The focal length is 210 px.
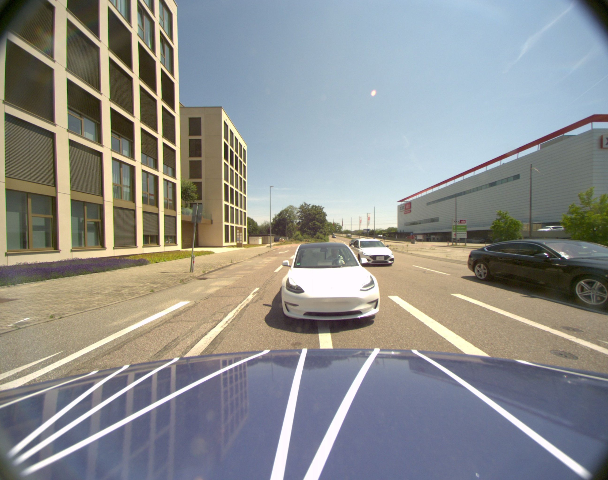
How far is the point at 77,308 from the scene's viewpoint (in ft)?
19.0

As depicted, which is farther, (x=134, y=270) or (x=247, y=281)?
(x=134, y=270)

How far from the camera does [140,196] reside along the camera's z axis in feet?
58.1

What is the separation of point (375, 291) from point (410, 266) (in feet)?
29.7

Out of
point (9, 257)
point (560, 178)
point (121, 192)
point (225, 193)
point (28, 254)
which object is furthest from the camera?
point (560, 178)

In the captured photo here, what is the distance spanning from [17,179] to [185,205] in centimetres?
2551

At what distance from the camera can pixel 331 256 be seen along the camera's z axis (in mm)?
5952

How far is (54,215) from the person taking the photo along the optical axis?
11.9m

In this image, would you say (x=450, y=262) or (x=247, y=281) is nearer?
(x=247, y=281)

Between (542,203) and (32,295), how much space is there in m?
95.1

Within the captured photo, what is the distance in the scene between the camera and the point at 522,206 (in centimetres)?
6721

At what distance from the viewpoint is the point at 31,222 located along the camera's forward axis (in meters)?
10.9

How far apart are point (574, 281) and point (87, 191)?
22.0 meters

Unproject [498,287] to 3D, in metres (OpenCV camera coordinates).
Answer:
(6.12, 1.42, 6.76)

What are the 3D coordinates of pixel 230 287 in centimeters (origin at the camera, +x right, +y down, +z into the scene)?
(-279, 169, 796)

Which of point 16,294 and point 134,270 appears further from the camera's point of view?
point 134,270

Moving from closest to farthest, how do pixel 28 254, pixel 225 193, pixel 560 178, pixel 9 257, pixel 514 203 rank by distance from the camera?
pixel 9 257, pixel 28 254, pixel 225 193, pixel 560 178, pixel 514 203

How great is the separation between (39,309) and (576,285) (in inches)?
505

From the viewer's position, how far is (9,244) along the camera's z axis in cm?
1039

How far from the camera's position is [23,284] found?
7.46 meters

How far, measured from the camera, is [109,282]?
29.1 ft

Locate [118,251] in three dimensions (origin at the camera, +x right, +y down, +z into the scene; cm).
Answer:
(-1373, 64, 1572)

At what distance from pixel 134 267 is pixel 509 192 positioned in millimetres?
100292
